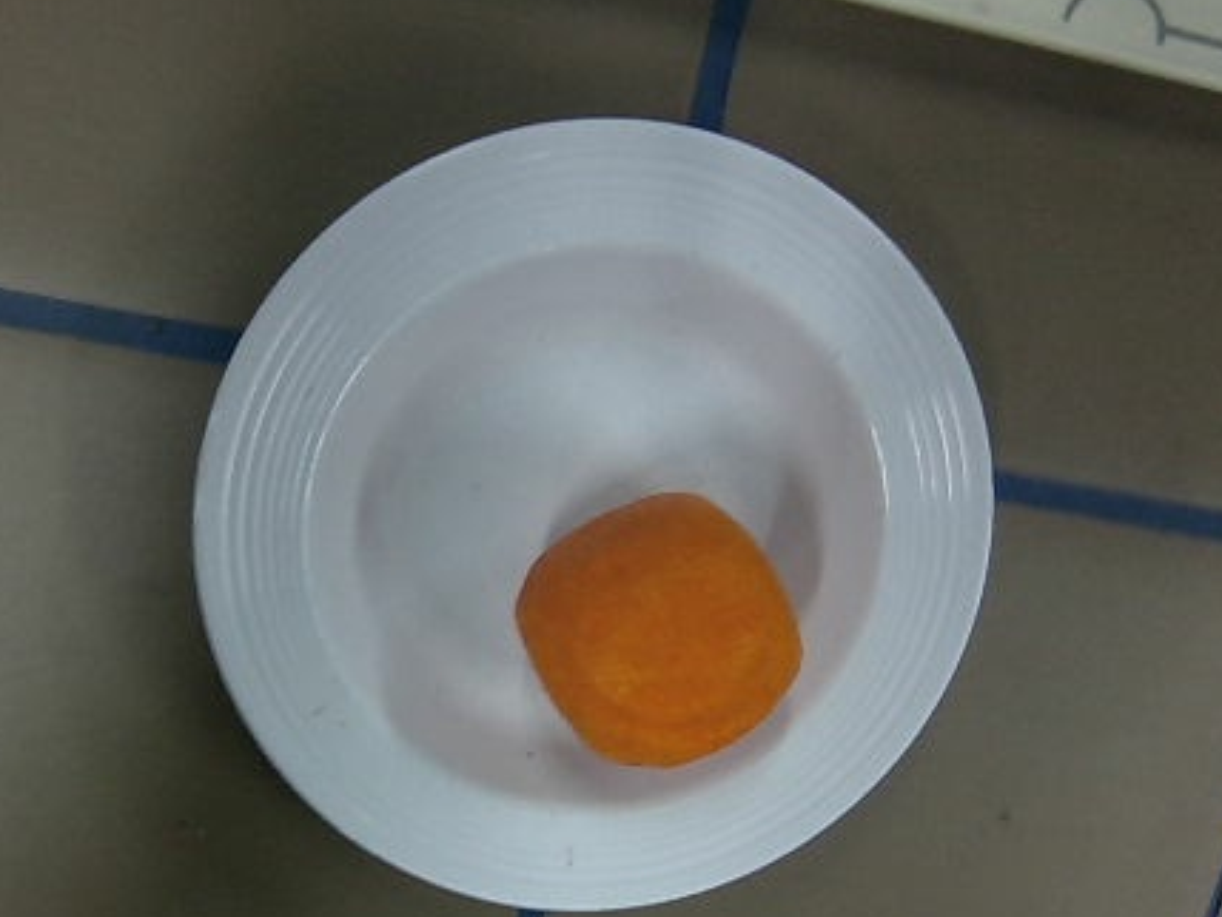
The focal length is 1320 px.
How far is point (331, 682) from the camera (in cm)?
37.1
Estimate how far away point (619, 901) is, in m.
0.398
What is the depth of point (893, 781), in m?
0.434
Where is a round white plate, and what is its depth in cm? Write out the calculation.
Position in the image: (579, 317)
Edge pixels: (197, 514), (989, 514)
Span in pixels = 989 - 197 = 792 px
Actual span ≈ 22.1 cm
Distance from the camera = focal length × actual span / span in pixels = 1320 × 22.1 / 792 = 36.8 cm
